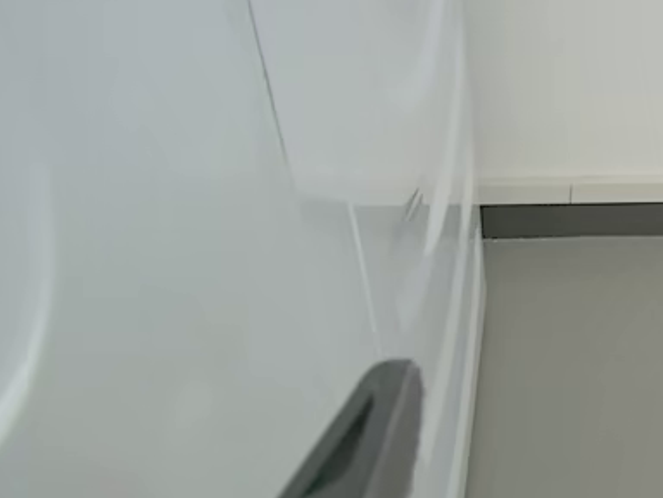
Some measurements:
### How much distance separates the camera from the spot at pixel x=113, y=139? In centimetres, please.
About 26.8 centimetres from the camera.

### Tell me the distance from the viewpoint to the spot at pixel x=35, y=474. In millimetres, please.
Approximately 365 millimetres.

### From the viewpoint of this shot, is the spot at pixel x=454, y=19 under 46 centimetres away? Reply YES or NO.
NO.

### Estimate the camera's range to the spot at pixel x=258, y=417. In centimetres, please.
About 32.5 centimetres.

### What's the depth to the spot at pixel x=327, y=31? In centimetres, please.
It's roughly 30.8 centimetres from the lens.

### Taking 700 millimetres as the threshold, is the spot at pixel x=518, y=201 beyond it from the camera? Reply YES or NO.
YES.

